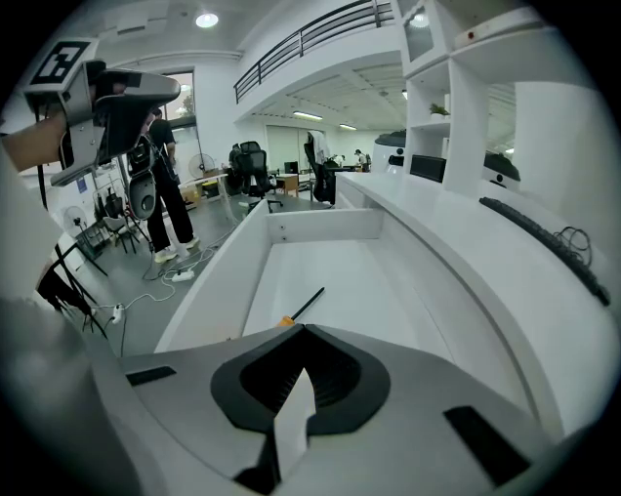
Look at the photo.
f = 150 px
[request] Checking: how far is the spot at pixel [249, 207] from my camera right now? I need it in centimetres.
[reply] 244.3 centimetres
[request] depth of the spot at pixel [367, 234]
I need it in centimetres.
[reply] 35.7 centimetres
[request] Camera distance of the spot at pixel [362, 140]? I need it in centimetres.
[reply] 452.6 centimetres
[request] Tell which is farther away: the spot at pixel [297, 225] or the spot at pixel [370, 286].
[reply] The spot at pixel [297, 225]
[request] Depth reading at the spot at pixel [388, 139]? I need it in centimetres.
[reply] 99.2 centimetres
